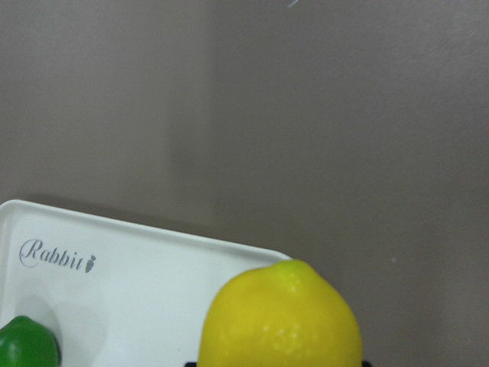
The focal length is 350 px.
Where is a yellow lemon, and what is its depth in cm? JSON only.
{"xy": [277, 315], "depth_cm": 14.6}
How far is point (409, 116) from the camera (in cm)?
23.8
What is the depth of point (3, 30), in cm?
35.6
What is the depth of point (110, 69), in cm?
31.4
